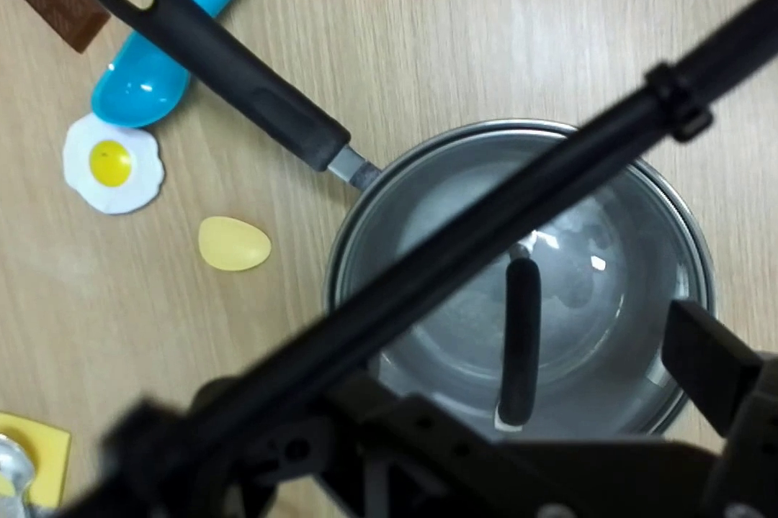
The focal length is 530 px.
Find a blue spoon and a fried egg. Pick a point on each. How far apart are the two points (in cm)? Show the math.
Blue spoon: at (137, 85), depth ≈ 32.3 cm
Fried egg: at (111, 165), depth ≈ 34.5 cm
Offset across the image ≈ 5.3 cm
Depth offset = 34.5 - 32.3 = 2.2 cm
Distance = √(offset across the image² + depth offset²) = √(5.3² + 2.2²) = 5.7 cm
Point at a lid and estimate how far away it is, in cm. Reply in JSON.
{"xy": [575, 310], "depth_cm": 33.2}
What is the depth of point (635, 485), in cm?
8.6
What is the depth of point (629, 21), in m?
0.303
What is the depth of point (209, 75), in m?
0.223
